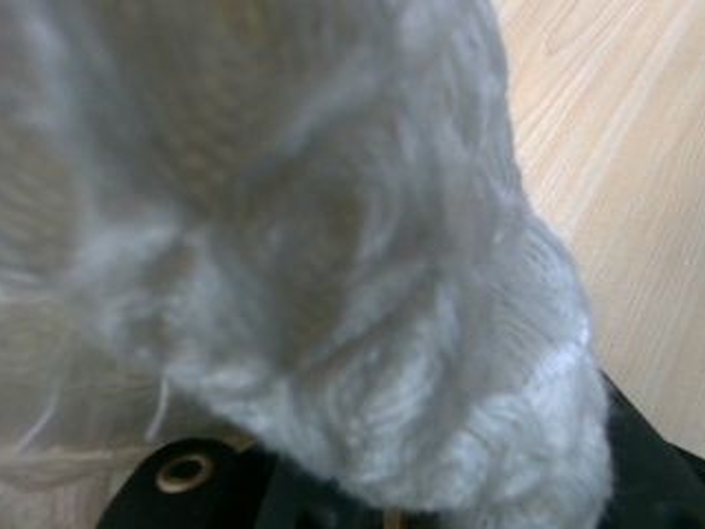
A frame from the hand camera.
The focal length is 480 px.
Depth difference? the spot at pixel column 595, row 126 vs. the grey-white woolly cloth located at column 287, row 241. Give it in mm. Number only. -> 178
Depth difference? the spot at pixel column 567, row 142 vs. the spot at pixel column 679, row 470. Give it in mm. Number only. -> 182
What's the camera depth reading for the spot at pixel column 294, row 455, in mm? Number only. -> 64
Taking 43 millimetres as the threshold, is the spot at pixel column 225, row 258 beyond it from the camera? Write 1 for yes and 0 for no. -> 1
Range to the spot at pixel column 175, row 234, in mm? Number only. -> 66
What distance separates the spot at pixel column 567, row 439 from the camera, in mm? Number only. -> 59
